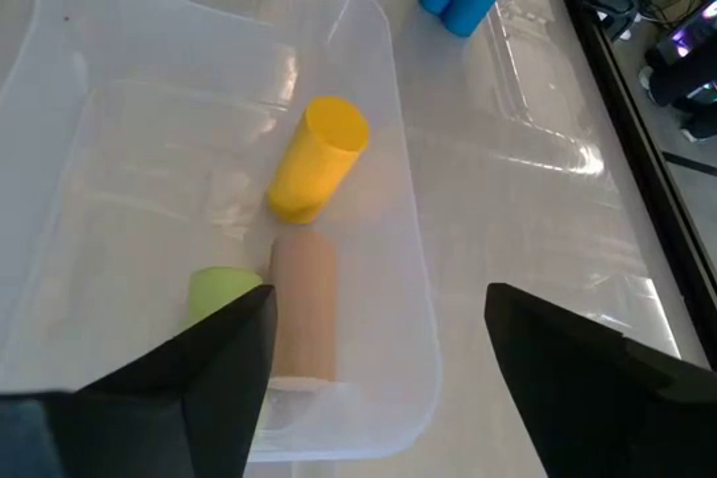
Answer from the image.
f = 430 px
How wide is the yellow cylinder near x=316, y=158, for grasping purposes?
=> 0.028 meters.
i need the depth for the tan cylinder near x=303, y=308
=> 0.170 meters.
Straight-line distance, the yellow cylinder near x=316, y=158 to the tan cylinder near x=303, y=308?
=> 0.062 meters.
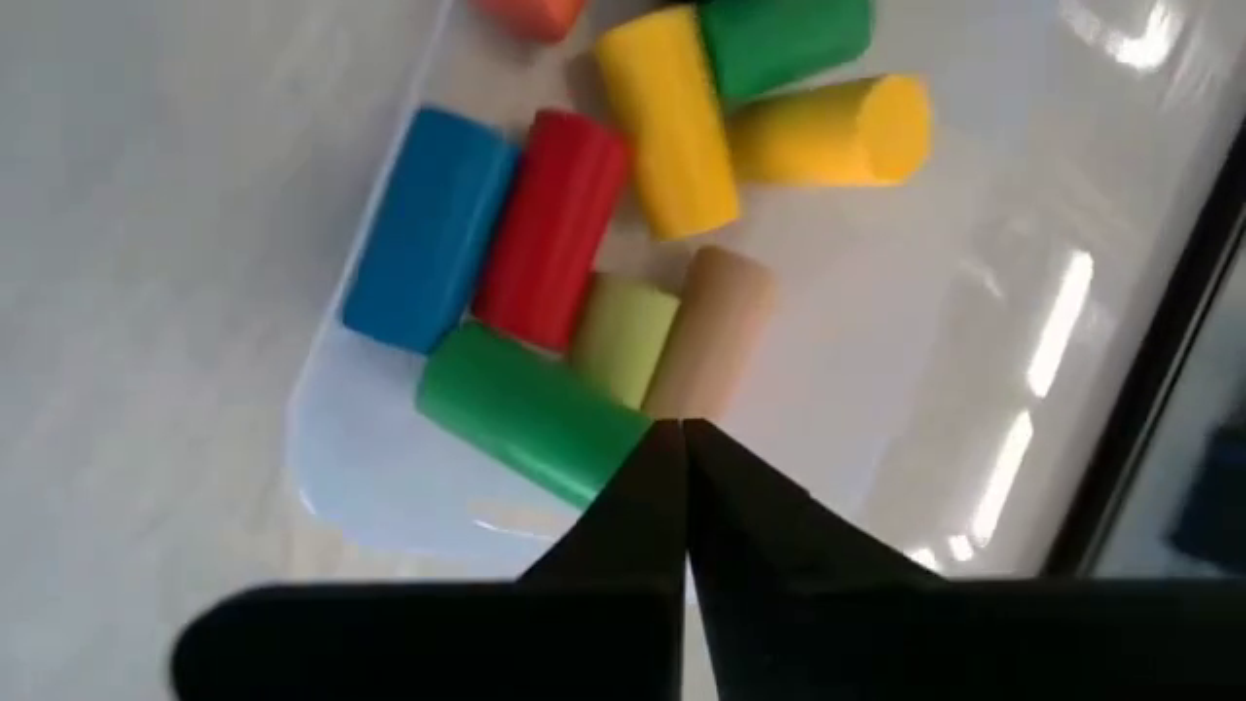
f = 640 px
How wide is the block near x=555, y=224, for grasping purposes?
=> 0.027 meters.
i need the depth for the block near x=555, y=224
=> 0.169 meters.
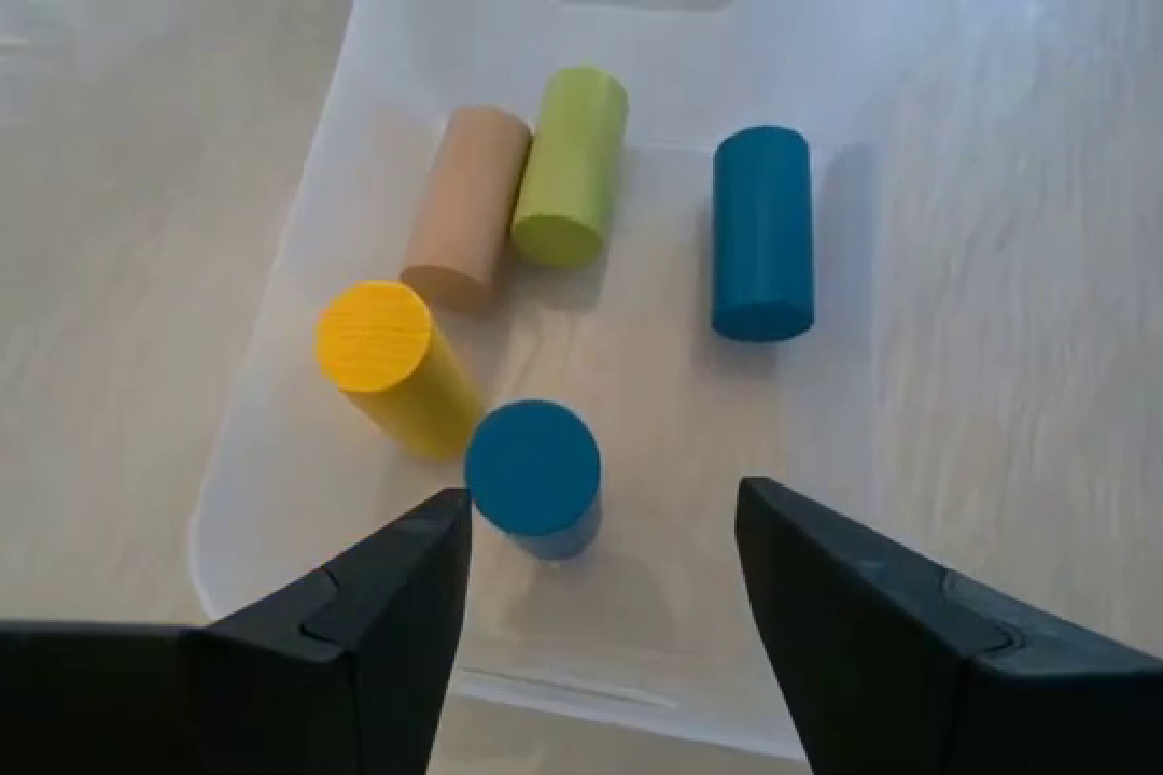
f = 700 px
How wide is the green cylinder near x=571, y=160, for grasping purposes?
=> 0.027 meters.
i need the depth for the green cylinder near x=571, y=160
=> 0.212 meters.
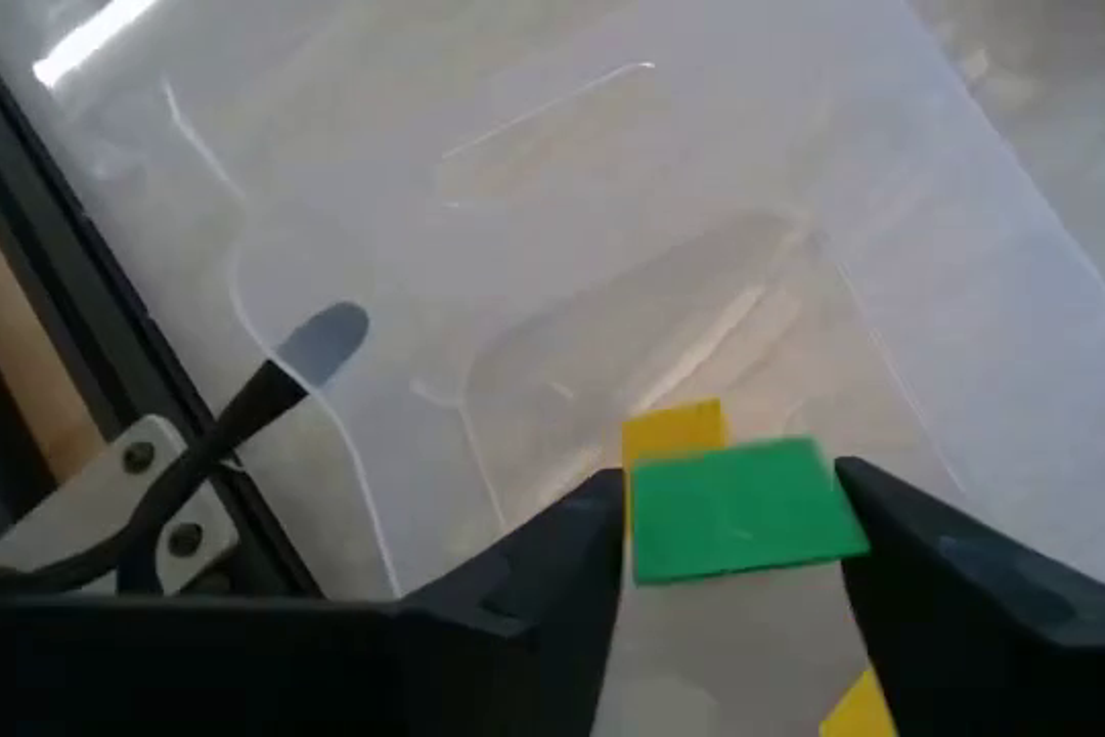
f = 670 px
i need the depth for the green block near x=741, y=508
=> 0.091 meters.
